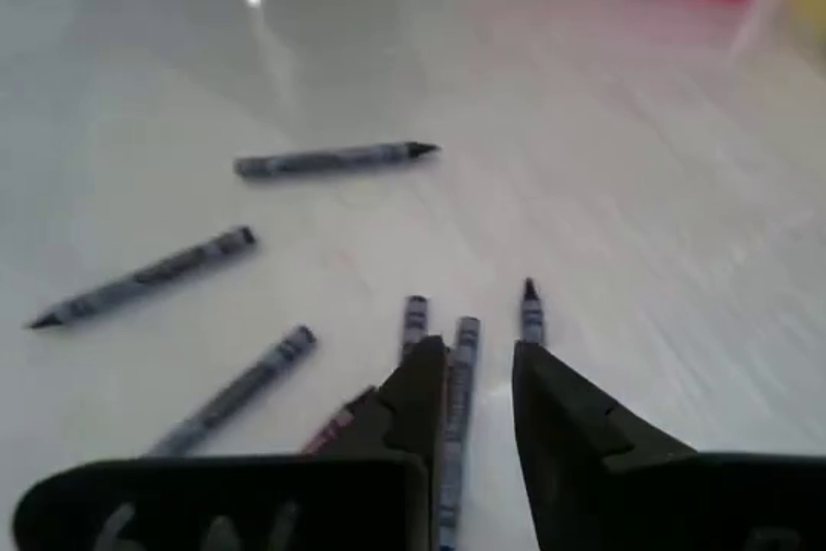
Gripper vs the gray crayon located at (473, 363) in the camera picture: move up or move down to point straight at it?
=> down
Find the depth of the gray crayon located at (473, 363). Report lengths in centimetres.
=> 18.5 centimetres
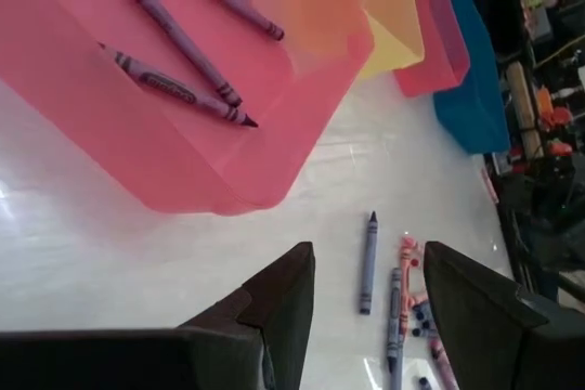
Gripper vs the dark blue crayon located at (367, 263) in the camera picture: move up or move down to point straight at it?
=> down
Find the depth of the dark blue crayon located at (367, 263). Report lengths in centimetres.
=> 30.2 centimetres
